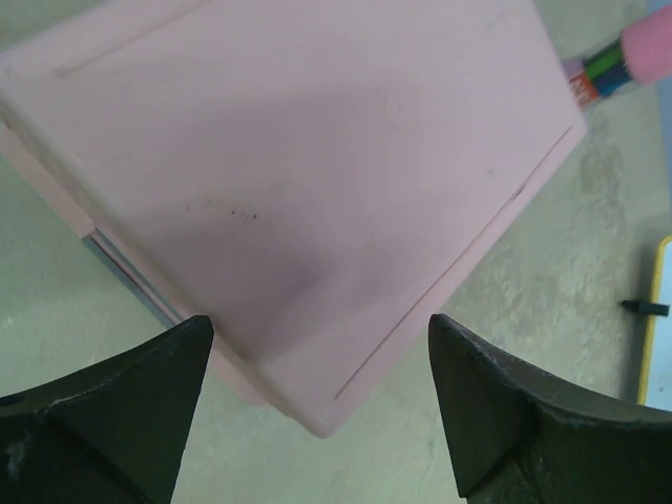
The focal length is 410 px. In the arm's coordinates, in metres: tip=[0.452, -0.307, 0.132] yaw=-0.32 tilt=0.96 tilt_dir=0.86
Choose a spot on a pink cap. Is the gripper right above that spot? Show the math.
Pink cap: at (645, 39)
Where the gripper would land: (289, 316)
Error right in the image ≈ 0.239 m
Error up in the image ≈ 0.173 m
Image right, in the arm's axes = (cos(yaw), sin(yaw)) = (cos(-0.32), sin(-0.32)) = (0.949, -0.315)
Image up, in the arm's axes = (-sin(yaw), cos(yaw)) = (0.315, 0.949)
Move = error right * image right + error up * image up = 0.239 * (0.949, -0.315) + 0.173 * (0.315, 0.949) = (0.281, 0.089) m
New position = tip + move = (0.452, -0.307) + (0.281, 0.089) = (0.733, -0.218) m
Length of the move = sqrt(0.281^2 + 0.089^2) = 0.295 m
Lined up (within 0.02 m)? 0.295 >= 0.02, so no
